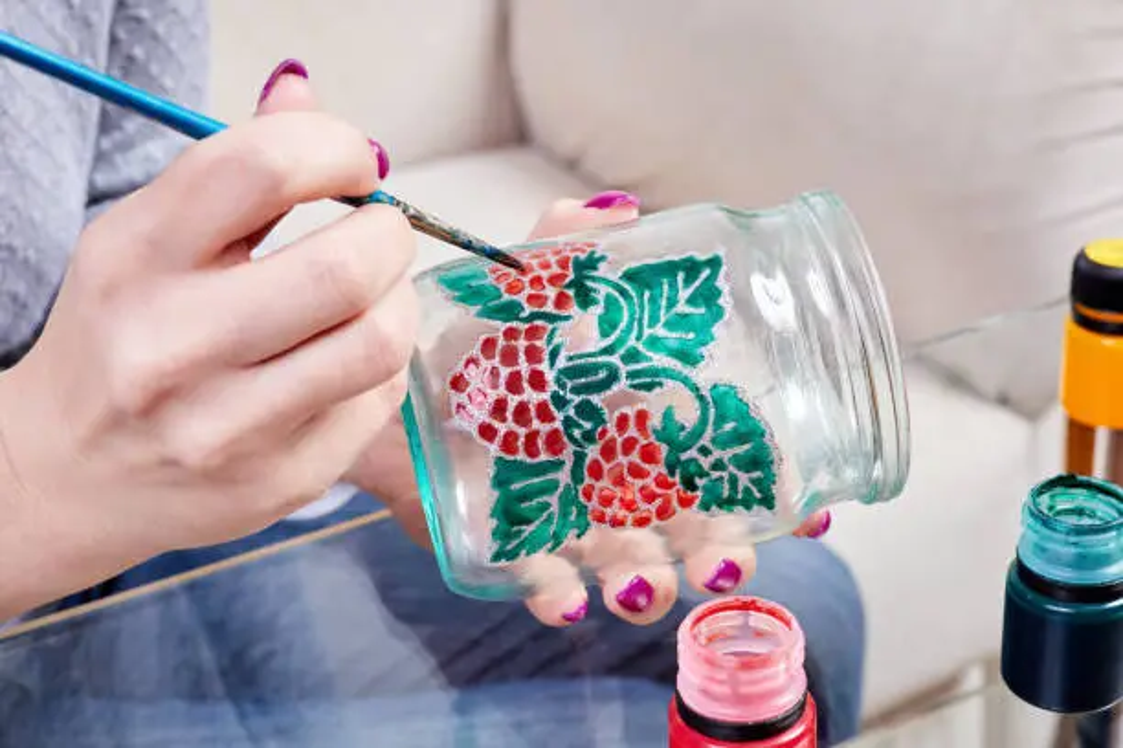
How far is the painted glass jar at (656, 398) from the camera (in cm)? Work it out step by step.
Opposite edges: (409, 445), (895, 331)
Physical size: about 10.7 cm
Apparent size = sqrt((895 - 409)^2 + (445 - 331)^2) = 499 px
Focal length: about 2620 px
Distance from the camera = focal length * physical size / apparent size = 2620 * 10.7 / 499 = 56.2 cm
